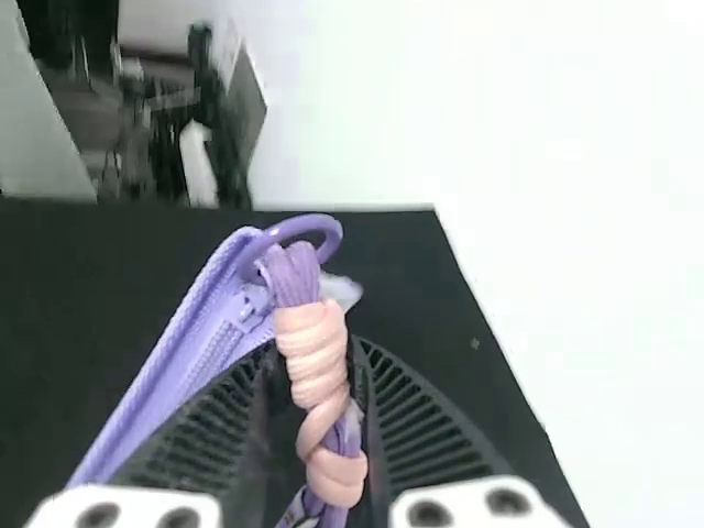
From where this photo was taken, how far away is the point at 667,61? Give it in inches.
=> 15.0 inches
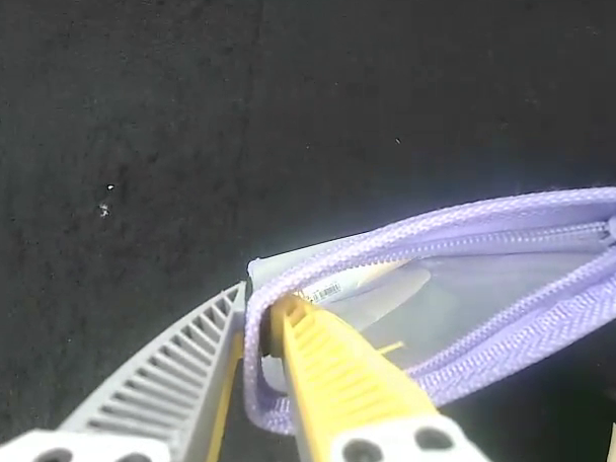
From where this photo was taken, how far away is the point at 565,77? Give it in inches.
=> 12.7 inches
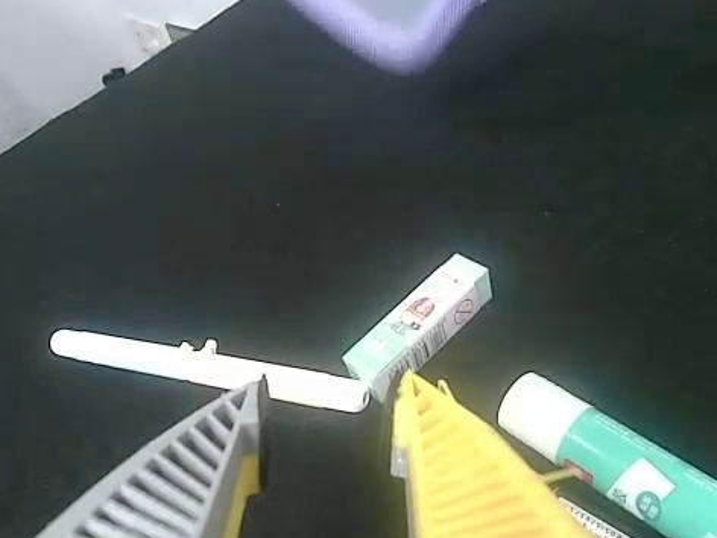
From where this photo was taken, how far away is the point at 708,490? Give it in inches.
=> 7.2 inches
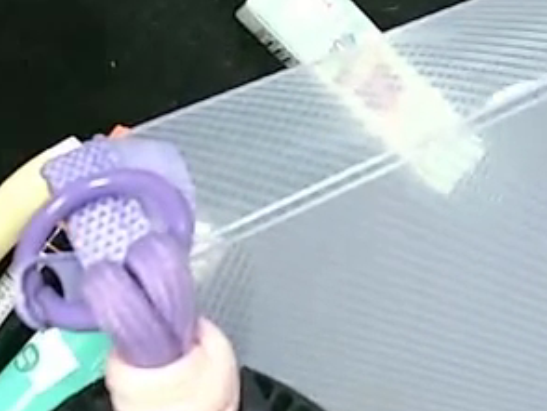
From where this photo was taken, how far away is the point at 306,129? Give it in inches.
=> 7.8 inches
